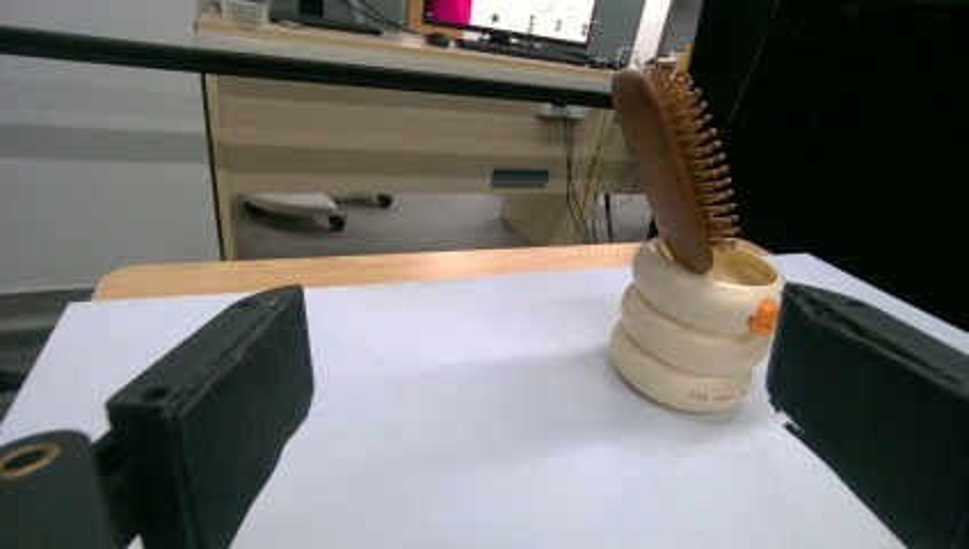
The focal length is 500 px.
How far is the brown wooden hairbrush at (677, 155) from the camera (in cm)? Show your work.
Real span ~ 11.2 cm
Edges: (646, 69), (712, 252)
Apparent span = sqrt((712 - 646)**2 + (252 - 69)**2) = 195 px
Distance = focal length * real span / apparent span = 500 * 11.2 / 195 = 28.7 cm
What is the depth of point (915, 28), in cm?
115.3
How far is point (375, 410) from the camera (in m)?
0.299
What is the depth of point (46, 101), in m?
1.077
